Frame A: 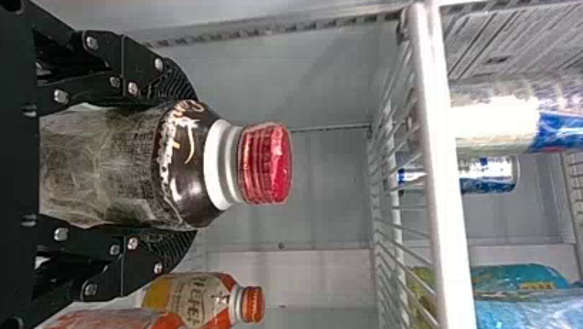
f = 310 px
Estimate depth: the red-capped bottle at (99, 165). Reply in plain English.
13.9 cm, roughly.
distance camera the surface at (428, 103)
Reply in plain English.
Roughly 15.2 cm.
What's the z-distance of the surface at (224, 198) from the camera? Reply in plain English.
Around 14.9 cm.
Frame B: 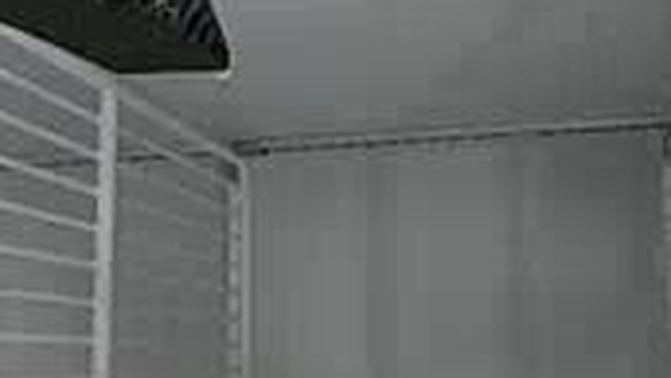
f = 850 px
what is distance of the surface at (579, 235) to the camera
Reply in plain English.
Close to 53.1 cm.
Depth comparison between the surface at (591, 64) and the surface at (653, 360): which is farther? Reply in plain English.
The surface at (653, 360), by depth.
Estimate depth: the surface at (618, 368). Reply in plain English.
I'd estimate 51.1 cm.
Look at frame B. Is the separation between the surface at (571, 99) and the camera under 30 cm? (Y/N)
N.
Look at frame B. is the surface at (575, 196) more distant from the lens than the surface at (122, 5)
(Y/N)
Y.
